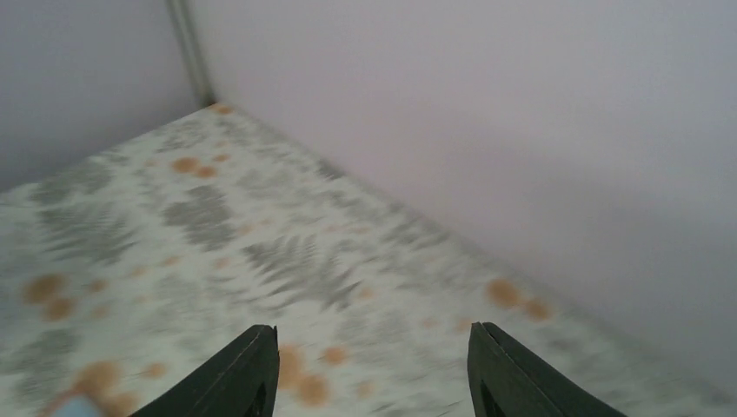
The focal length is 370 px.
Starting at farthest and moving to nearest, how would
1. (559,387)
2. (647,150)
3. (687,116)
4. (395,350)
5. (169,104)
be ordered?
(169,104) > (395,350) > (647,150) > (687,116) > (559,387)

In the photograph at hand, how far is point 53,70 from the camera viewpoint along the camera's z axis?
1.730ft

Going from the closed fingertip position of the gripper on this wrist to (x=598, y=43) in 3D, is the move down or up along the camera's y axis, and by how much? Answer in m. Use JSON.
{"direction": "up", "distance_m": 0.160}

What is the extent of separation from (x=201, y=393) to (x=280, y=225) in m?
0.449

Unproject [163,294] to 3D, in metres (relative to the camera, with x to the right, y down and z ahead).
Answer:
(-0.234, 0.093, 0.421)

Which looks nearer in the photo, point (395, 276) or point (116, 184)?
point (395, 276)

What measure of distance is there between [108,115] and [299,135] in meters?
0.318

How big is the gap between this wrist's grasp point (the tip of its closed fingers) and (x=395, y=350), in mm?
312

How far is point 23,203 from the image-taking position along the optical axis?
508 millimetres

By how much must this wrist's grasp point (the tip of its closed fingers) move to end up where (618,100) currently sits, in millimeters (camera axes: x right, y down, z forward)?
(192, -121, 193)

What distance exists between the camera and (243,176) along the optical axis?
22.26 inches

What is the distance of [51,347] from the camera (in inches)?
14.72

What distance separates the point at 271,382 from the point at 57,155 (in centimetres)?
69.0

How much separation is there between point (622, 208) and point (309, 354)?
0.329 m

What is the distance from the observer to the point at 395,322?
0.408 metres

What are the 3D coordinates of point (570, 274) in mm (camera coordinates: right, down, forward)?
(223, 70, 412)

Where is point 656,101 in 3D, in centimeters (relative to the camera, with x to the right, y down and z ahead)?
(21.2, -8.2, 27.3)

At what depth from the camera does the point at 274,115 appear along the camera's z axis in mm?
629

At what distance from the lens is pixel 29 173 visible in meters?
0.564

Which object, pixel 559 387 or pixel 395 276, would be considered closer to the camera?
pixel 559 387

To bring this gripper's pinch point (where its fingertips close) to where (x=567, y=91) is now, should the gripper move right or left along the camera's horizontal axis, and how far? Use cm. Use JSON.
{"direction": "right", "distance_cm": 16.3}

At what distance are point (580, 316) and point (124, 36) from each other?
29.52 inches

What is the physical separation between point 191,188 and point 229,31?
253 mm

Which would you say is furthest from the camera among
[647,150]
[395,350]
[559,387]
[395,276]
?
[395,276]

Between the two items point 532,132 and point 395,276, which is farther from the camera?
point 395,276

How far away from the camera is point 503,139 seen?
37.4 cm

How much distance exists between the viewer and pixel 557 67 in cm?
30.4
